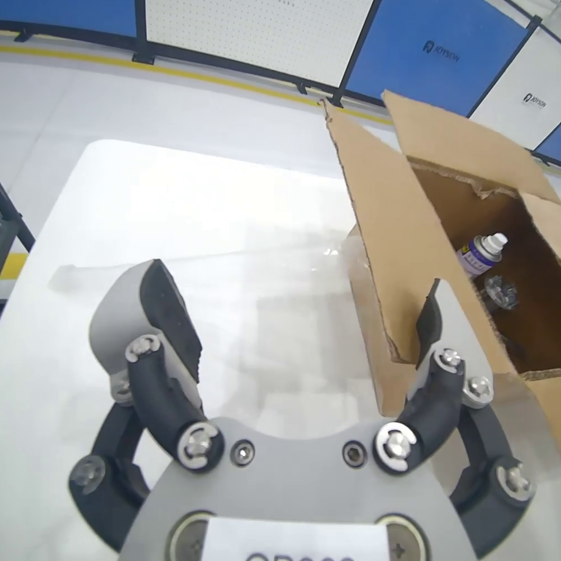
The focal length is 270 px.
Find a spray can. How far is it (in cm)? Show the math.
Location: (479, 249)
Edges: (474, 238), (493, 266)
Size in the image = √((493 - 474)² + (266 - 238)²) = 34 px
Physical size ≈ 4.4 cm
Depth = focal length · physical size / size in the image = 270 · 4.4 / 34 = 34.9 cm
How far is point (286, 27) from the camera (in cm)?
175.3
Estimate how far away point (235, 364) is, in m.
0.27
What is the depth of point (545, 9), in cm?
190.6
